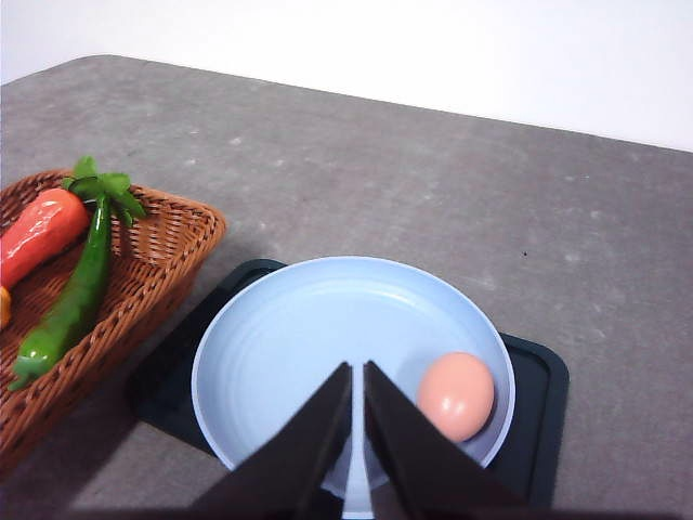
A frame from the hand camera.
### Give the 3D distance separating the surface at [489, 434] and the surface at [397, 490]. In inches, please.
9.1

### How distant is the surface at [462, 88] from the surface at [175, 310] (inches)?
19.2

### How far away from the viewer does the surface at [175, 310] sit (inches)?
15.3

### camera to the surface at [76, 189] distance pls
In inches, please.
15.7

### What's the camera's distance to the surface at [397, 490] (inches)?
2.8

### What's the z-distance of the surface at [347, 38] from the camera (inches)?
27.4

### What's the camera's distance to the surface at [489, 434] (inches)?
11.1

